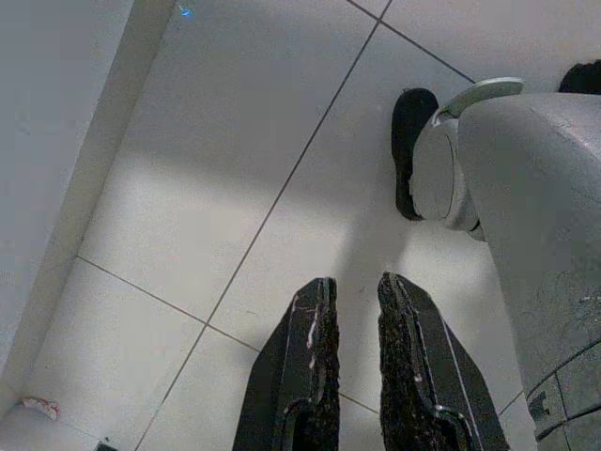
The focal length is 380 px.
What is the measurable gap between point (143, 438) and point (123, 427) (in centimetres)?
4.8

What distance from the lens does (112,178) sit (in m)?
0.642

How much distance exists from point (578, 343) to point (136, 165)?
652mm

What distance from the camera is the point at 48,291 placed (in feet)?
2.240

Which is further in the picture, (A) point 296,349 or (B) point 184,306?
(B) point 184,306

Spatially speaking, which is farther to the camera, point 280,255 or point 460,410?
point 280,255

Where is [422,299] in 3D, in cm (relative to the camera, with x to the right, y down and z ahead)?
(2.8, 1.8, 9.1)

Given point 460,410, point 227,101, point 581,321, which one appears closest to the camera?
point 460,410

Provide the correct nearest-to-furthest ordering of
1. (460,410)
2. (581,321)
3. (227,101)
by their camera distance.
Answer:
1. (460,410)
2. (581,321)
3. (227,101)

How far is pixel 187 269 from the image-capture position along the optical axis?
0.689m

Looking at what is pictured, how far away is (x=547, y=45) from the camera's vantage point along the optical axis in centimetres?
55.4

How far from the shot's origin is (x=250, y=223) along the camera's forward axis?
65.8 centimetres

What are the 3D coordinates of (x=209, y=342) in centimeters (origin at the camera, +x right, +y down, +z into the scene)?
(-18.5, 22.8, 74.3)

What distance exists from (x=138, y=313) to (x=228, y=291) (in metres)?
0.189

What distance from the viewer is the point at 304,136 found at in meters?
0.616

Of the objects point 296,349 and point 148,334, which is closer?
point 296,349

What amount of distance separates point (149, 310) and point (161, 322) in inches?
1.30

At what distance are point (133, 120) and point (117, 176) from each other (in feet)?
0.321

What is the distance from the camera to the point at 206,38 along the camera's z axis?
578 mm

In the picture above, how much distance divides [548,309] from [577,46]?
0.607 meters

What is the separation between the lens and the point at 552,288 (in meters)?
0.117

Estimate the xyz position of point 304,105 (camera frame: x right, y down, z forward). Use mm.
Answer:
(-1, -189, 605)

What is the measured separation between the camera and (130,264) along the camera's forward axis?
2.273ft
